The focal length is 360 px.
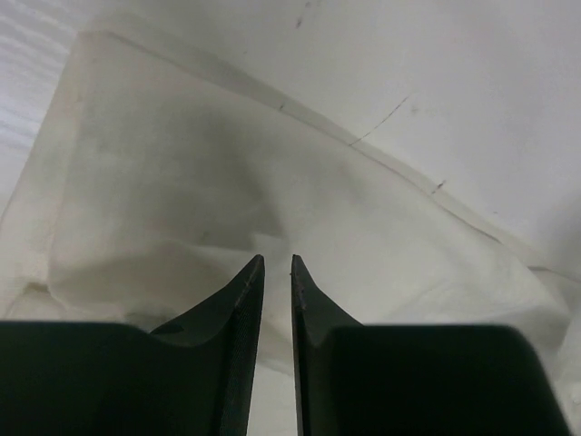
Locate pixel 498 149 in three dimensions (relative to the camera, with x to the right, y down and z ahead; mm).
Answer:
(102, -35, 173)

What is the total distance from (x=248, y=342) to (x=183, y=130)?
2.85 inches

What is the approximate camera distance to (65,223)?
4.95 inches

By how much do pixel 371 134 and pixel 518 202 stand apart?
0.374 ft

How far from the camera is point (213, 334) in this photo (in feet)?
0.225

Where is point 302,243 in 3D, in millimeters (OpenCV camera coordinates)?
(6, 10, 166)

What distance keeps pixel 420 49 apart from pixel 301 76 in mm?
47

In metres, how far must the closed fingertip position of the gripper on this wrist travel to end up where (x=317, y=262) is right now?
0.032

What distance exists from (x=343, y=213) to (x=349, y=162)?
2.6 cm

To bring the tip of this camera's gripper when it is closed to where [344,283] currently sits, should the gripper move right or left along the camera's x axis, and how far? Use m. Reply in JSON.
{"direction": "right", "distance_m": 0.035}

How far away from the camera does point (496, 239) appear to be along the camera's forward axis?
21.4 cm

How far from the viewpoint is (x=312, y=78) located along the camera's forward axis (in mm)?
125

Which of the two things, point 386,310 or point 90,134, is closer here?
point 90,134

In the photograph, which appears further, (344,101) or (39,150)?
(344,101)

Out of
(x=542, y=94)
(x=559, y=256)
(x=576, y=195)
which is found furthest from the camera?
(x=559, y=256)

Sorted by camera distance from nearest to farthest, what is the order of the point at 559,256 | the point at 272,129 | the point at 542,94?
the point at 272,129, the point at 542,94, the point at 559,256

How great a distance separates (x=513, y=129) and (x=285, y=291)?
135 millimetres

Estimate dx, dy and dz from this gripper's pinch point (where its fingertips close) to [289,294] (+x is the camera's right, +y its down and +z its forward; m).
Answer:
(0.005, 0.020, 0.031)

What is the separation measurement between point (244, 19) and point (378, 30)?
0.154 feet

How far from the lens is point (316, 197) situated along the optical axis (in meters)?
0.154

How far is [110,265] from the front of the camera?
139 mm

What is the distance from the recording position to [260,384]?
22.0 cm

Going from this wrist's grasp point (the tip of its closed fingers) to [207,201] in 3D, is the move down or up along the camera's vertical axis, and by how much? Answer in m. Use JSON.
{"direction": "up", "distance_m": 0.024}

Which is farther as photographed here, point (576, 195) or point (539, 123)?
point (576, 195)

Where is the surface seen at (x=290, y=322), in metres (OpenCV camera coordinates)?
(0.000, 0.055, 0.194)

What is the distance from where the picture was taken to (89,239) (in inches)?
5.17

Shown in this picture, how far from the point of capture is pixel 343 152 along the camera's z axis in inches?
5.73
